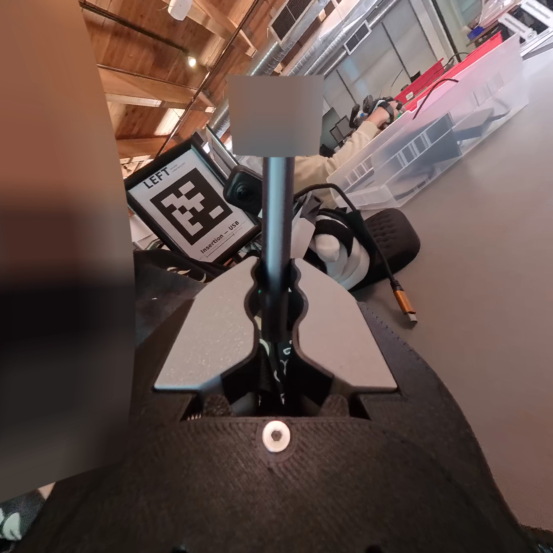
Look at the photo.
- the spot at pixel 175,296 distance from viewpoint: 31.2 centimeters.
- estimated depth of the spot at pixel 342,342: 7.6 centimeters.
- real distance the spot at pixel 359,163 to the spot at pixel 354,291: 40.7 centimeters.
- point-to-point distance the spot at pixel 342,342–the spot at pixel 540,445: 10.5 centimeters.
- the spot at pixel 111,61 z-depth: 292.6 centimeters.
